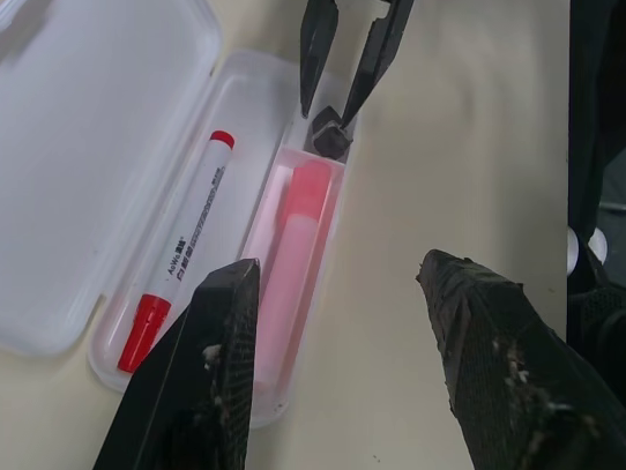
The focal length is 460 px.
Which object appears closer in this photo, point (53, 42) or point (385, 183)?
point (53, 42)

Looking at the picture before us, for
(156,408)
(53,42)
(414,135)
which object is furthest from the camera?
(414,135)

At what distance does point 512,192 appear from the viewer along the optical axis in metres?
0.272

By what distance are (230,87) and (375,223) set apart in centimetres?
11.5

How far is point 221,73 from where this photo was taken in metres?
0.262

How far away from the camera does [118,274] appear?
0.668 ft

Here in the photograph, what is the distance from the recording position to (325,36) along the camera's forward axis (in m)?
0.227

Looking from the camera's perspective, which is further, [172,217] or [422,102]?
[422,102]

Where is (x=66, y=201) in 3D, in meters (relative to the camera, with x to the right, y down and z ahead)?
(-0.099, -0.014, 0.181)

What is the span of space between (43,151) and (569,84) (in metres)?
0.329

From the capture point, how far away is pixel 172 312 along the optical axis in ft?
0.675

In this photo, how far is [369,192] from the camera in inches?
9.94

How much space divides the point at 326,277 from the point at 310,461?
8.3 cm

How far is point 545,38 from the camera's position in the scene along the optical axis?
333 millimetres

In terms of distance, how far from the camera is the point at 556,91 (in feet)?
1.025

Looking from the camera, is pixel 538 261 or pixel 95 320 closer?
pixel 95 320

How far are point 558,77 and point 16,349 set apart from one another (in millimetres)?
356

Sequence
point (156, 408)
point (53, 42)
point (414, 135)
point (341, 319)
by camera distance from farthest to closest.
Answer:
point (414, 135) > point (341, 319) > point (53, 42) > point (156, 408)

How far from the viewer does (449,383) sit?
0.298ft

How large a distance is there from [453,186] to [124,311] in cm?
18.8

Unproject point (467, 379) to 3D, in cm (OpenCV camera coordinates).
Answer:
(2.7, 2.6, 8.1)

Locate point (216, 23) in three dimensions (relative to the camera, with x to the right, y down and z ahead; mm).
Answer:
(-56, -122, 261)
